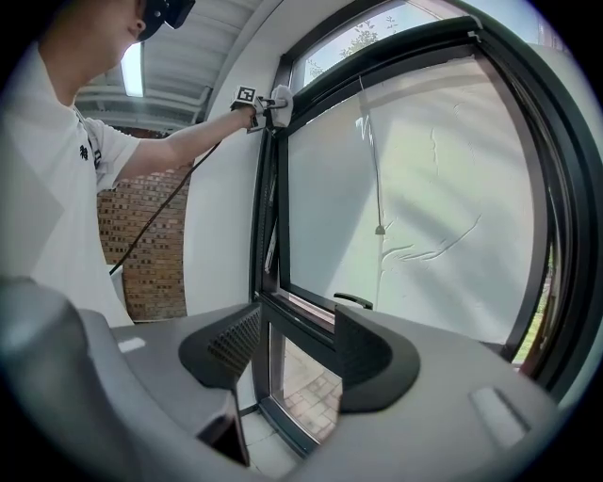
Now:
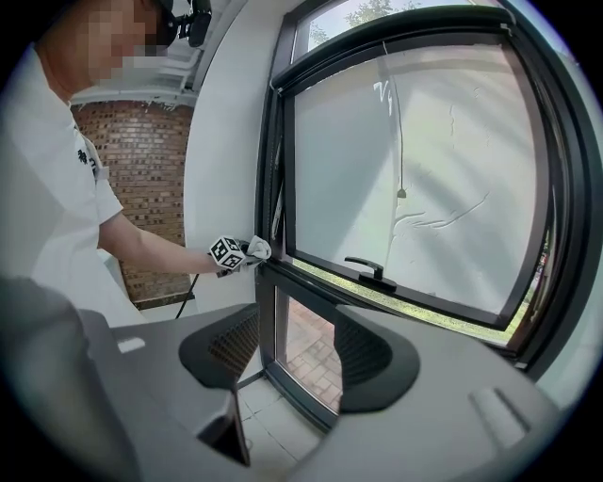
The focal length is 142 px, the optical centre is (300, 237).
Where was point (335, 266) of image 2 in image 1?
[326, 302]
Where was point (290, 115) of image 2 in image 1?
[284, 155]
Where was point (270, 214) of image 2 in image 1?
[264, 248]
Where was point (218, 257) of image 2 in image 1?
moved
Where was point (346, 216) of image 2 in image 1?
[335, 251]
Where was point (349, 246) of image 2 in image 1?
[338, 282]
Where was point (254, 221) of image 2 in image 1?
[249, 254]
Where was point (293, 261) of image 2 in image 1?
[287, 294]
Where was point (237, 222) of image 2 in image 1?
[233, 256]
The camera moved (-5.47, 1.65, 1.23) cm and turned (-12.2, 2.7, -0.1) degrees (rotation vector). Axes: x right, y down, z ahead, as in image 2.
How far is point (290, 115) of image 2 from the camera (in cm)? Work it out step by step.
Match in image 1: (284, 155)
Lens distortion: too large to triangulate
Depth by eye ≈ 46.9 cm
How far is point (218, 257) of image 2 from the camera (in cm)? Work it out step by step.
Match in image 1: it moved, so can't triangulate
Depth by eye ≈ 39.3 cm
